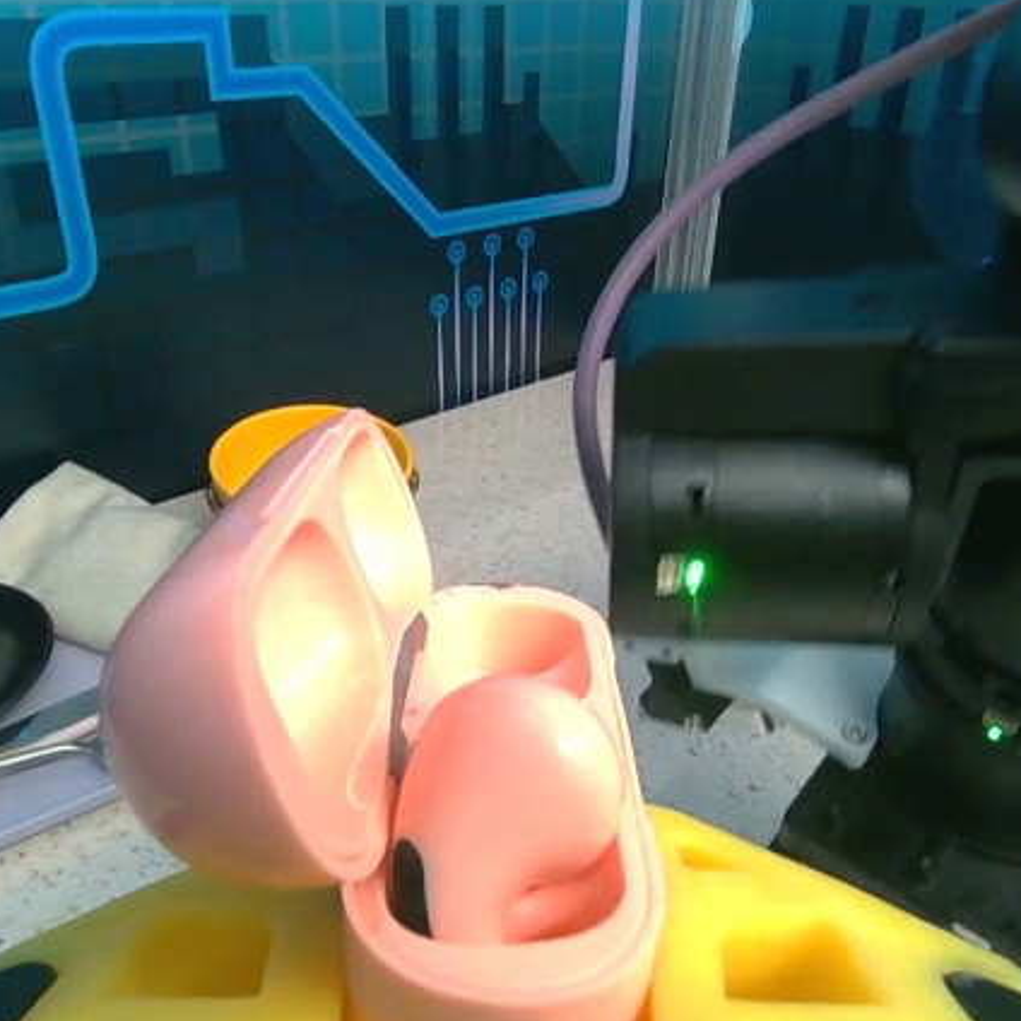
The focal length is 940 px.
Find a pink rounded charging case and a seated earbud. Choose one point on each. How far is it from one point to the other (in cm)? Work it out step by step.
Pink rounded charging case: at (249, 687), depth ≈ 4.9 cm
Seated earbud: at (511, 800), depth ≈ 5.8 cm
Gap in the image plane ≈ 1.6 cm
Depth gap = 5.8 - 4.9 = 0.9 cm
Straight-line distance = sqrt(gap in the image plane^2 + depth gap^2) = sqrt(1.6^2 + 0.9^2) = 1.8 cm
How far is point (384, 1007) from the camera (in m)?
0.06
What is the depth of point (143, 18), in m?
0.52
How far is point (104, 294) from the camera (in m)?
0.56
